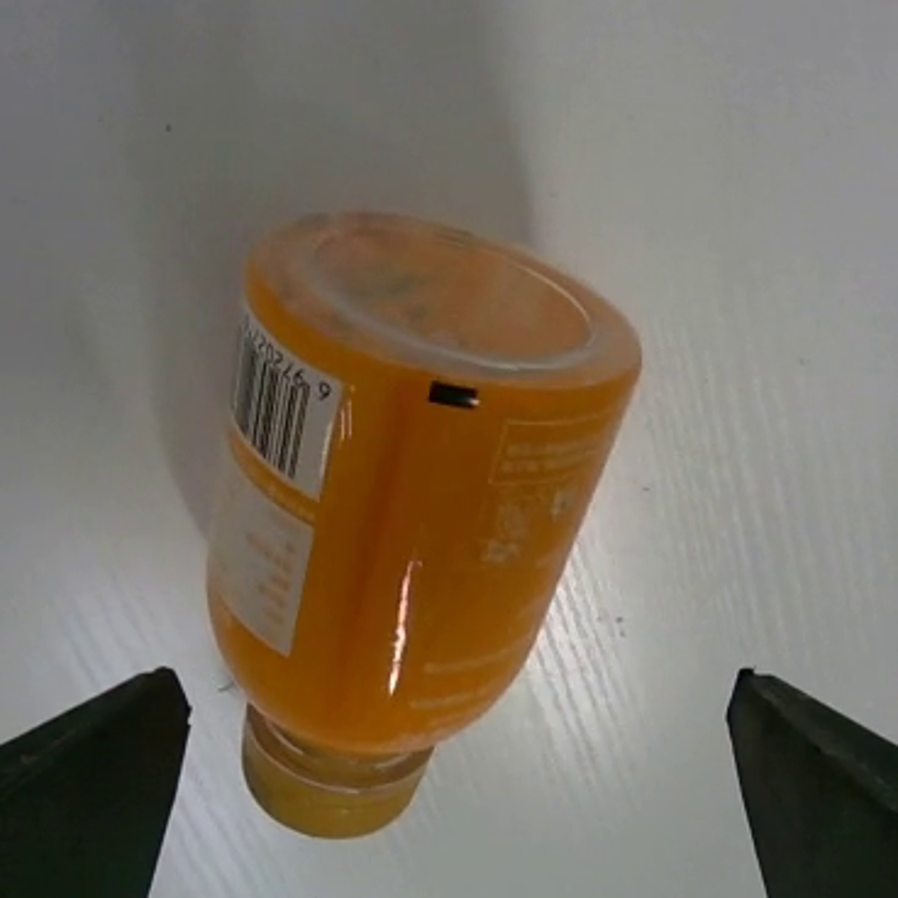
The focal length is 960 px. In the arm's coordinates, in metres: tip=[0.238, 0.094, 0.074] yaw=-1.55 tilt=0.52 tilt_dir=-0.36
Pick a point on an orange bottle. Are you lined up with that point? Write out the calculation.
Orange bottle: at (411, 506)
Going straight down, the gripper lands at: (443, 662)
Error right in the picture ≈ -0.005 m
Error up in the picture ≈ 0.031 m
Picture right, in the arm's axes = (cos(yaw), sin(yaw)) = (cos(-1.55), sin(-1.55)) = (0.021, -1.000)
Picture up, in the arm's axes = (-sin(yaw), cos(yaw)) = (1.000, 0.021)
Move = error right × picture right + error up × picture up = -0.005 × (0.021, -1.000) + 0.031 × (1.000, 0.021) = (0.031, 0.006) m
Target = tip + move = (0.238, 0.094) + (0.031, 0.006) = (0.269, 0.100) m
Length of the move = √(0.031² + 0.006²) = 0.032 m
Lined up (within 0.02 m)? 0.032 ≥ 0.02, so no
